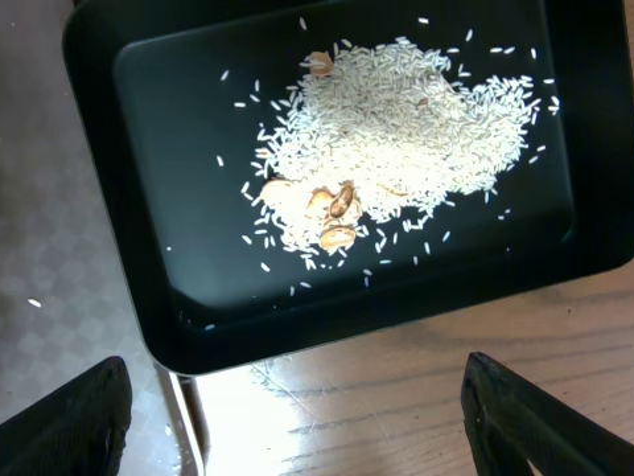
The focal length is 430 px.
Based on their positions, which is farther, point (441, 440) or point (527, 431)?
point (441, 440)

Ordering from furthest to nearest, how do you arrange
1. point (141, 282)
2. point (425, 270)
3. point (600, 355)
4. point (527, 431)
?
point (600, 355)
point (425, 270)
point (141, 282)
point (527, 431)

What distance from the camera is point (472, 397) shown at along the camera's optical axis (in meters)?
0.094

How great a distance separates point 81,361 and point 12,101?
0.493 feet

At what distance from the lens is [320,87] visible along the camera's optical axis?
0.242 meters

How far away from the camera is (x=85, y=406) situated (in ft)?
0.239

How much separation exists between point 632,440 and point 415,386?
0.160 metres

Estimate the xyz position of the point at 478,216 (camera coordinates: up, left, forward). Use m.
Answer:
(0.013, -0.097, 0.266)

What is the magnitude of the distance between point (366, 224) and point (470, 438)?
0.169 metres

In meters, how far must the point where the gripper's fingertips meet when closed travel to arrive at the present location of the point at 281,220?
0.160

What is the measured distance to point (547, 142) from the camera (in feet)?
0.877

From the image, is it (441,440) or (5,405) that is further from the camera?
(441,440)

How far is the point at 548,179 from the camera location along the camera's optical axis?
0.270m

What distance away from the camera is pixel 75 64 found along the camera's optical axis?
0.191 m

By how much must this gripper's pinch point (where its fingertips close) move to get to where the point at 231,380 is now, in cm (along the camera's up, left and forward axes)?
(-5.1, 4.5, 16.2)

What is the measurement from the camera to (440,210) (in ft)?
0.859

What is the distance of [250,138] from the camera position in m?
0.240

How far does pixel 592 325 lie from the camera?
29.0 cm

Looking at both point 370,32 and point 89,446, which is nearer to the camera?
point 89,446

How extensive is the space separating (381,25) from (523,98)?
0.313 ft

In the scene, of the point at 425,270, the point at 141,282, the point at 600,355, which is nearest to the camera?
the point at 141,282

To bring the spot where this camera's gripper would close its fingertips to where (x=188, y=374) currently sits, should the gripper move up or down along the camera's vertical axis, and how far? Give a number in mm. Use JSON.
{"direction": "down", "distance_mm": 33}

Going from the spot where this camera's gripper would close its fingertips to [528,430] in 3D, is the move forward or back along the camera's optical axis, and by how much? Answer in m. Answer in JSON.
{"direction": "back", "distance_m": 0.023}

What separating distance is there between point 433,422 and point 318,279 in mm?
122

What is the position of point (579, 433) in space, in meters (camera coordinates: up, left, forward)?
(-0.028, -0.038, 0.064)

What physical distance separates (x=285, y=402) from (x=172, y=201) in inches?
5.49

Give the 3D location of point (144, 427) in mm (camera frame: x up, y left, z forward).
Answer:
(-113, 103, 249)
